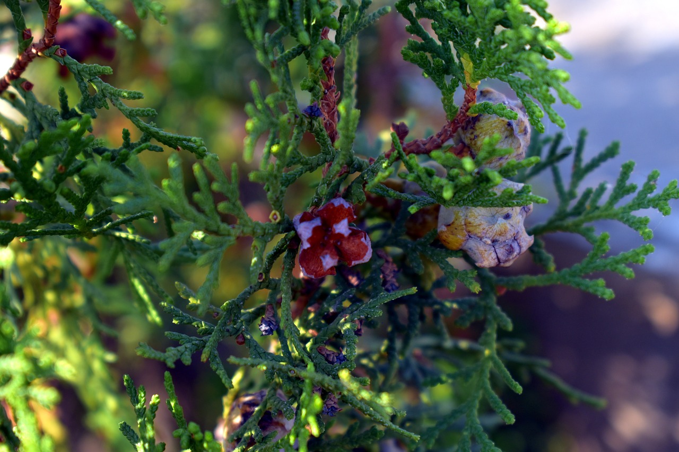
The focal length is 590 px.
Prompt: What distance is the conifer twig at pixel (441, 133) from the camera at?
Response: ~11.1 centimeters

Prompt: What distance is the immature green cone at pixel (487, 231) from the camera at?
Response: ~10.4 centimeters

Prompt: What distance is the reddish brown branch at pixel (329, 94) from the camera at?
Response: ~10.8 centimeters

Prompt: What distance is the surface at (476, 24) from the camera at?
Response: ~9.8 centimeters

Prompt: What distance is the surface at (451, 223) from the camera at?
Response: ~10.6 centimeters

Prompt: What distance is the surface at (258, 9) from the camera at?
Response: ~9.8 centimeters

